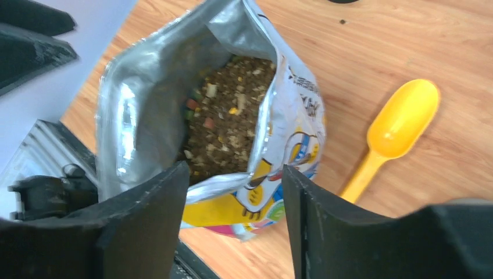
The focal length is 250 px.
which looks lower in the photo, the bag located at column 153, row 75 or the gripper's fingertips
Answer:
The gripper's fingertips
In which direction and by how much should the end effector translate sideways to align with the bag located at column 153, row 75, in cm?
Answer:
8.1 cm to the left
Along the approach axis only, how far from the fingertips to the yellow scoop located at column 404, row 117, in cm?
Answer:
About 16.4 cm
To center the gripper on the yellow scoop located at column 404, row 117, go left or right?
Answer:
Right
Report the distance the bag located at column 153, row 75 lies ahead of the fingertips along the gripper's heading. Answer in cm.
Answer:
About 11.4 cm
